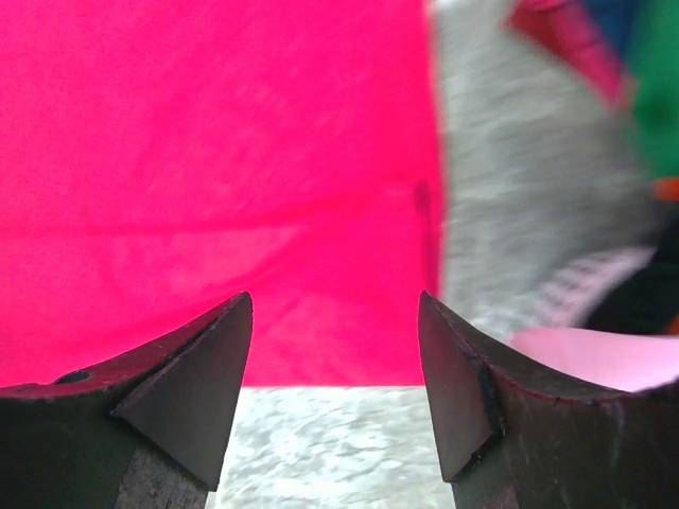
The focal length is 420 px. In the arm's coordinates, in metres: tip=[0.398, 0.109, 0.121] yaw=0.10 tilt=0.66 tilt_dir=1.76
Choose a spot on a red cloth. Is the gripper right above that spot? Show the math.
Red cloth: at (206, 151)
Going straight down, the gripper lands at: (354, 243)
Error right in the image ≈ -0.089 m
Error up in the image ≈ 0.056 m
Image right, in the arm's axes = (cos(yaw), sin(yaw)) = (cos(0.10), sin(0.10)) = (0.995, 0.100)
Image up, in the arm's axes = (-sin(yaw), cos(yaw)) = (-0.100, 0.995)
Move = error right × image right + error up × image up = -0.089 × (0.995, 0.100) + 0.056 × (-0.100, 0.995) = (-0.094, 0.047) m
New position = tip + move = (0.398, 0.109) + (-0.094, 0.047) = (0.304, 0.156) m
Distance to move = √((-0.094)² + 0.047²) = 0.105 m
Lined up (within 0.02 m)? 0.105 ≥ 0.02, so no
